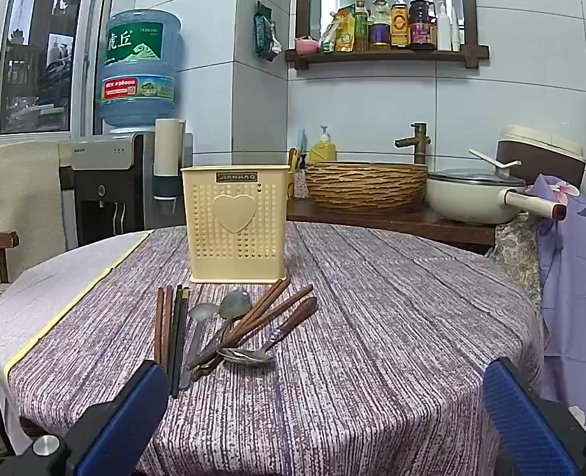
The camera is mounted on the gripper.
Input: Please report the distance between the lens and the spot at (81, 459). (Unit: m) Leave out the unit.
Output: 0.07
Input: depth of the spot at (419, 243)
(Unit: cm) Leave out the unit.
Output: 75
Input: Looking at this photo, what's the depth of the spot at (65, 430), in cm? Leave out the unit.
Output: 23
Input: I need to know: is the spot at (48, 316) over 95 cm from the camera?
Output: No.
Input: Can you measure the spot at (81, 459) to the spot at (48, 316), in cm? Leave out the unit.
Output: 41
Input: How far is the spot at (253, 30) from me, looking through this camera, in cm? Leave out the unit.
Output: 123
